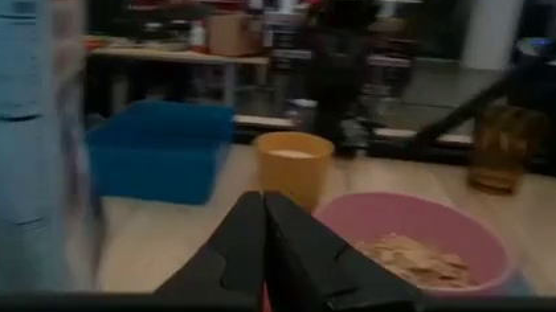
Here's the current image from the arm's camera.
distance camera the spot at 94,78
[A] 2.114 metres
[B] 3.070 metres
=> [B] 3.070 metres
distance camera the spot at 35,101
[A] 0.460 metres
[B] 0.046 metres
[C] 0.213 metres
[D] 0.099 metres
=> [C] 0.213 metres
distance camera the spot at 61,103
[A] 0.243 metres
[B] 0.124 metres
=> [A] 0.243 metres
